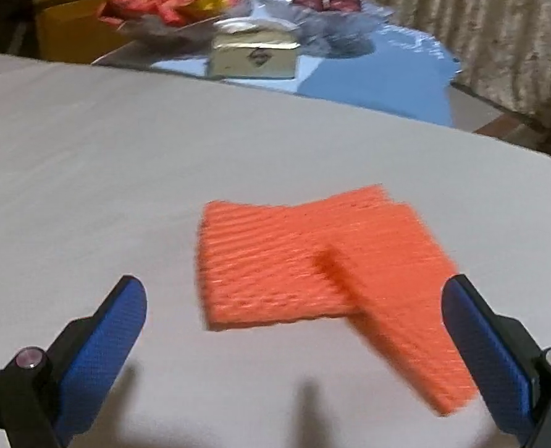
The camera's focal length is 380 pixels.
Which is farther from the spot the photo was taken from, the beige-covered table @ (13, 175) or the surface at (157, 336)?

The beige-covered table @ (13, 175)

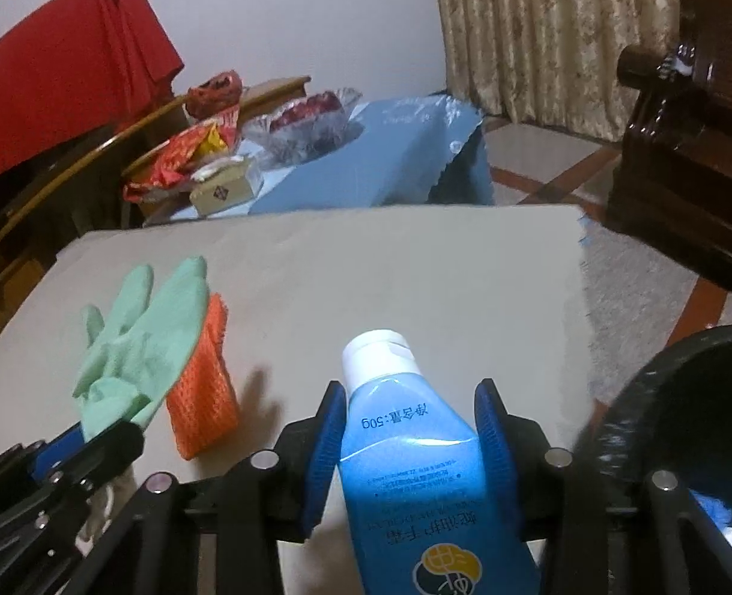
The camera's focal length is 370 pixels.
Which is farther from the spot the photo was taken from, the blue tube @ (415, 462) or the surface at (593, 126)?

The surface at (593, 126)

